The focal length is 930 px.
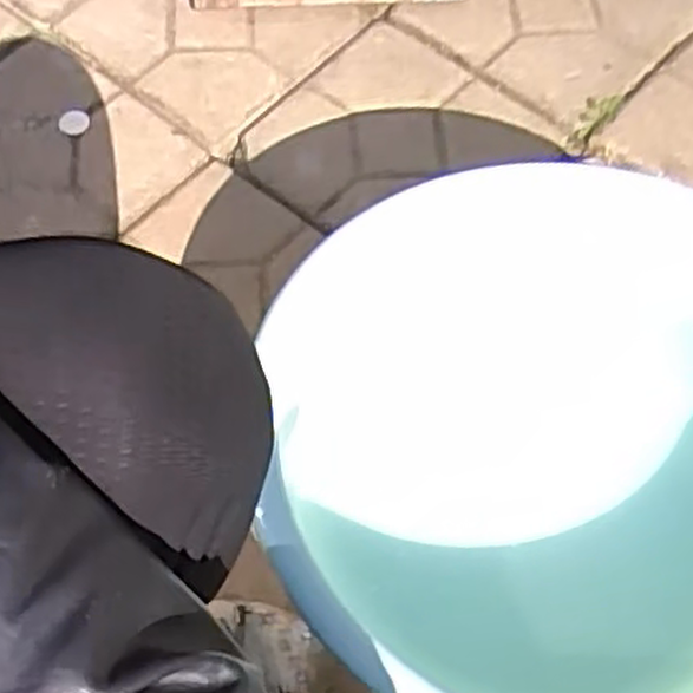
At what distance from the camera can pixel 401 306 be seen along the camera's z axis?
765 millimetres

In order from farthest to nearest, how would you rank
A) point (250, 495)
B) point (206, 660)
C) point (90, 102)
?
point (90, 102) → point (250, 495) → point (206, 660)

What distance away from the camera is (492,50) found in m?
1.066

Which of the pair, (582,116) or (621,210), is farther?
(582,116)

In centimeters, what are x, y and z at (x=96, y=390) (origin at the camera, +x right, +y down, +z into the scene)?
(-8.4, 1.5, 30.7)

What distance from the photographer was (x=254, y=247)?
0.900 meters

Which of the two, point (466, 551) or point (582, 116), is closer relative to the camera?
point (466, 551)

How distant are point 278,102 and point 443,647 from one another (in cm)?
59.0

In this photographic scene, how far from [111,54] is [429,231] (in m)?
0.472

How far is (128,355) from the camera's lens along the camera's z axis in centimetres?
31.3

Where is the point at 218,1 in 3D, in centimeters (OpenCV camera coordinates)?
(-14.4, -36.6, 107.3)

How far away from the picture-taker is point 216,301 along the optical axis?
33.6 cm

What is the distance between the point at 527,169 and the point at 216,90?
1.322 ft

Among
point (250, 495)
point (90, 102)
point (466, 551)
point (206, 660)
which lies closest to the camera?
point (206, 660)

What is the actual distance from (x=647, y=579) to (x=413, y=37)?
2.090 feet

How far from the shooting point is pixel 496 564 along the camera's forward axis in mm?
731

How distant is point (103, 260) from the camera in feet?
1.035

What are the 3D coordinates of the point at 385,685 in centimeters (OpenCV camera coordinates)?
(2.3, 19.9, 53.2)

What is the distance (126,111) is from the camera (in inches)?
38.65

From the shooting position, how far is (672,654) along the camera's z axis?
0.677m

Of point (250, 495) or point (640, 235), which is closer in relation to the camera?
point (250, 495)

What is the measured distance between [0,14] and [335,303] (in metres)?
0.628

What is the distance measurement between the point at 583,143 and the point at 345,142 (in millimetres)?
238
